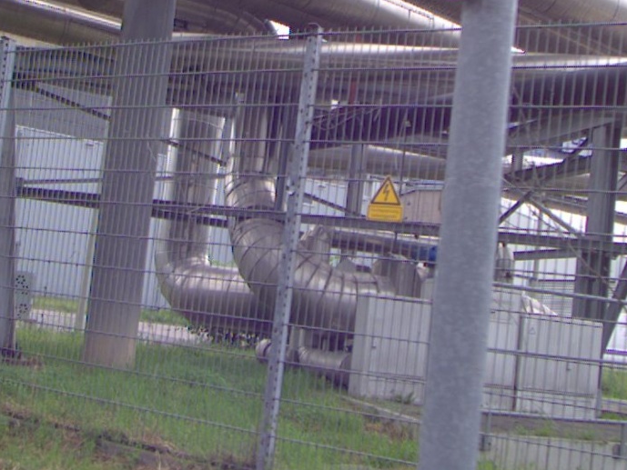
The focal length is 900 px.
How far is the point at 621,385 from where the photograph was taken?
19.9 meters

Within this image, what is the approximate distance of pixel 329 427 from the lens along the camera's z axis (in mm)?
7710

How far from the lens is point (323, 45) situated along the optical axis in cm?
515

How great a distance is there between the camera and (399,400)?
32.5 feet

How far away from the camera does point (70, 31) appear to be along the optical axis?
11.0 metres

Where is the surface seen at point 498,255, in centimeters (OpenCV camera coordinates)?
(59, 7, 293)

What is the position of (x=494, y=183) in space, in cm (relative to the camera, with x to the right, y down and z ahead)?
(57, -16, 289)

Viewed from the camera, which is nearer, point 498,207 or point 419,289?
point 498,207

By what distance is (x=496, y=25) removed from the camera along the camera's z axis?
9.53 feet

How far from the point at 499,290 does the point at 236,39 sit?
302cm

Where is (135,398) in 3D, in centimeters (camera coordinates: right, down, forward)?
(-138, 122, 687)

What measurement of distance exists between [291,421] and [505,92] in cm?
525

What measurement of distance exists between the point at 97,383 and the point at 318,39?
3683mm

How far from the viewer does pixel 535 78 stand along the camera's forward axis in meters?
4.59

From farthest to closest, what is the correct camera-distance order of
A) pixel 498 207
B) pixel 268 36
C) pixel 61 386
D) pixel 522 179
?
1. pixel 61 386
2. pixel 268 36
3. pixel 522 179
4. pixel 498 207

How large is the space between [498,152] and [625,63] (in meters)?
1.96

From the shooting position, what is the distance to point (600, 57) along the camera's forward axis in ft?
14.6

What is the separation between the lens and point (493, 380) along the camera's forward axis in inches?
109

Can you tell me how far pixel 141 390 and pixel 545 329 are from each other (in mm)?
5568

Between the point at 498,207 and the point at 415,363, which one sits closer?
the point at 498,207

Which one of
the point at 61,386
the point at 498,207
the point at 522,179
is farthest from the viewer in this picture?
the point at 61,386

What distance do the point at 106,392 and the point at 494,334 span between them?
15.1ft
